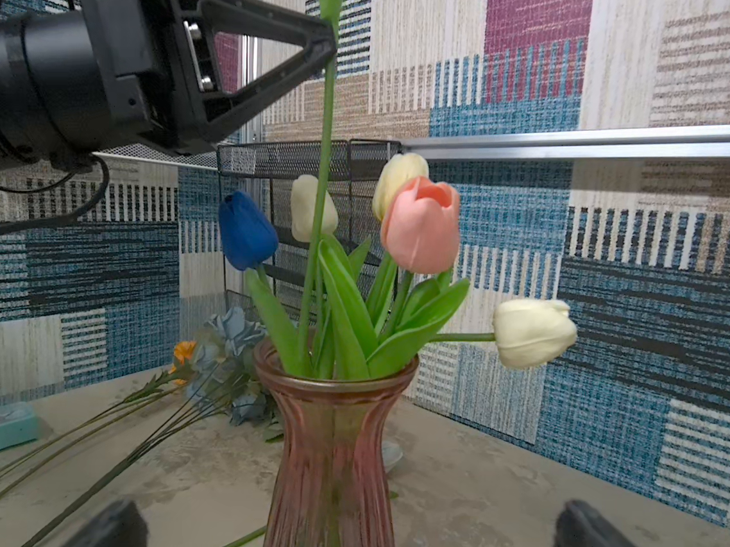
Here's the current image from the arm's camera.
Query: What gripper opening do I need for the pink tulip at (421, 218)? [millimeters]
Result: 33
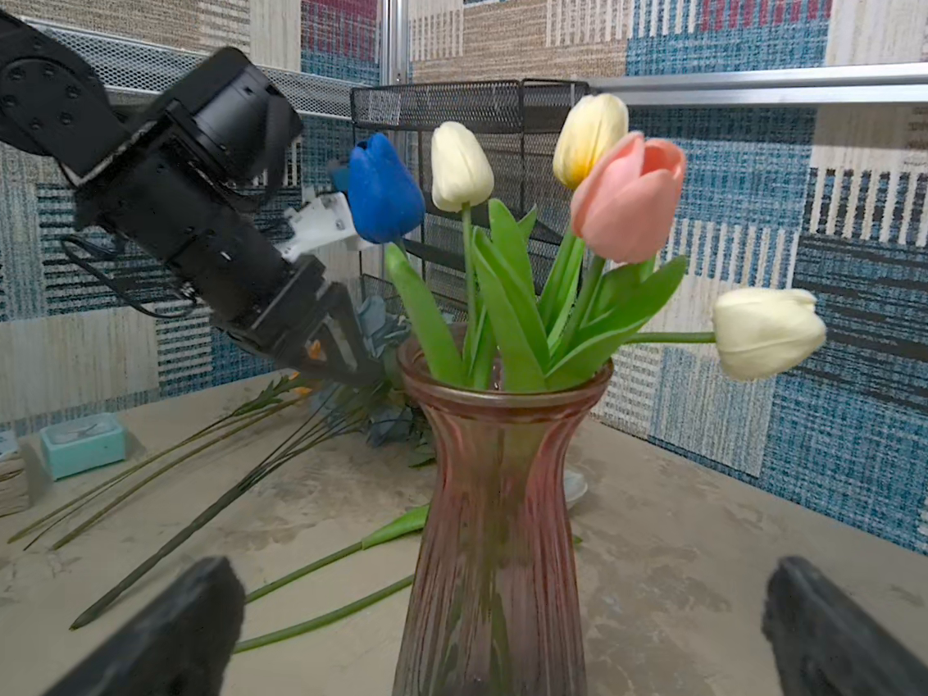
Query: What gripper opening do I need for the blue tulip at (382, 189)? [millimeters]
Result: 31
